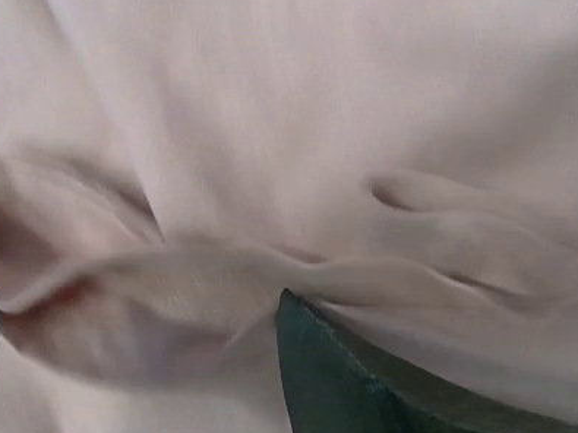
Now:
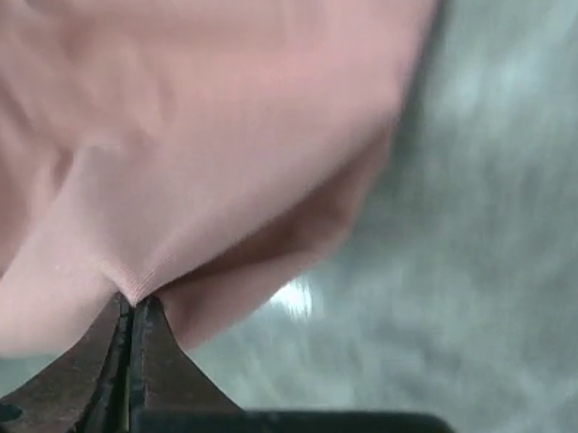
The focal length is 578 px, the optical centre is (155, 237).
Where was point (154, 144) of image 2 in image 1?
out of view
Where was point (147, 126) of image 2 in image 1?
out of view
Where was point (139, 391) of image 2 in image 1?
on the gripper
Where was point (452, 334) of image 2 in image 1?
out of view
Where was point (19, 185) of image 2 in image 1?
out of view
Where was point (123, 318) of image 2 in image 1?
on the gripper
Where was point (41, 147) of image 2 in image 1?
out of view
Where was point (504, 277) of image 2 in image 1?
out of view
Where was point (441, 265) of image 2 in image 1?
out of view
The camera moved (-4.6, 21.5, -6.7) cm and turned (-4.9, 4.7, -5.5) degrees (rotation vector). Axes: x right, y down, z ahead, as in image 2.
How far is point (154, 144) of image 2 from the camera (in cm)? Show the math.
In image 1: out of view, so can't triangulate
Estimated depth ≈ 26.7 cm
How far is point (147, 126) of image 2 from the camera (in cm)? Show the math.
In image 1: out of view, so can't triangulate
Estimated depth ≈ 27.4 cm
